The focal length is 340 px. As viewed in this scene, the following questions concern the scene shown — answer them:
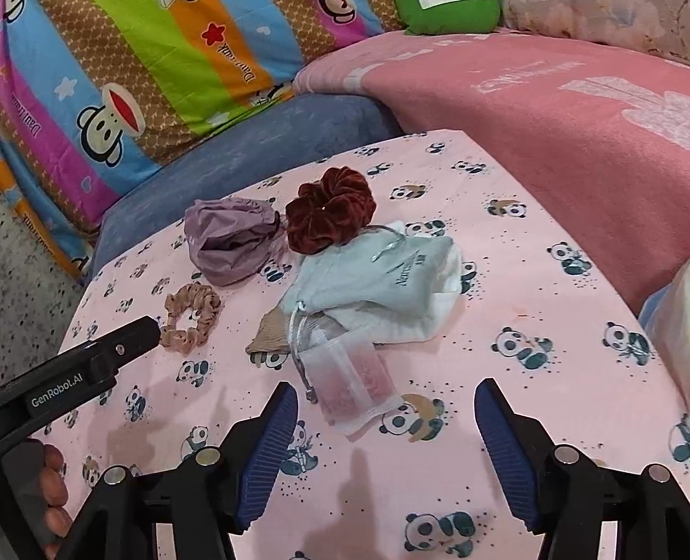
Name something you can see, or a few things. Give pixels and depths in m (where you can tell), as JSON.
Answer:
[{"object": "small pink mesh sachet", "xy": [345, 376]}, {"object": "green plush", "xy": [444, 0]}, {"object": "pink blanket", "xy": [605, 144], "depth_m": 0.264}]

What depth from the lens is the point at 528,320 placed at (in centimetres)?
19.0

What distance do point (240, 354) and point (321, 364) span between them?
10.2 cm

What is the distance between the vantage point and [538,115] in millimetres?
328

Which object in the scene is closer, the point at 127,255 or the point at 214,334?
the point at 214,334

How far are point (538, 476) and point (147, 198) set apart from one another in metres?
0.823

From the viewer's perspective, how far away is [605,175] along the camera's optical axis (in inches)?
11.07

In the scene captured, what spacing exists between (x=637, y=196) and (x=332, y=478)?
1.245 ft

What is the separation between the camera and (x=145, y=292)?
379mm

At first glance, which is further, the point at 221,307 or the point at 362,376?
the point at 221,307

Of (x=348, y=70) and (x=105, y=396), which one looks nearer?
(x=105, y=396)

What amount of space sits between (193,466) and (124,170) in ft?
3.162

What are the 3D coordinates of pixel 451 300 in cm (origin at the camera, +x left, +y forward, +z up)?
(-6.2, 19.5, -1.2)

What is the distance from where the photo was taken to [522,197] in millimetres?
274

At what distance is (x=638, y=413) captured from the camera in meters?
0.122

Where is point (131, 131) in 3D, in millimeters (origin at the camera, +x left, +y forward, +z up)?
(575, 718, 398)

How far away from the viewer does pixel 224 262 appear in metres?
0.288

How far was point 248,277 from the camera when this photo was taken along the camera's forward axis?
1.024ft
